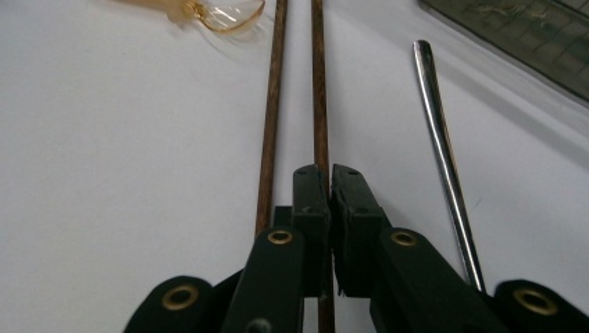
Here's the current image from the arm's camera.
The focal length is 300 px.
Input: What's the range from the camera to the slim polished metal rod at 439,131?
Output: Roughly 13.5 centimeters.
Input: Pick the farther one: point 528,174 or point 213,299.
Output: Point 528,174.
Input: distance from the slim polished metal rod at 439,131 to point 528,174?
Output: Roughly 3.9 centimeters.
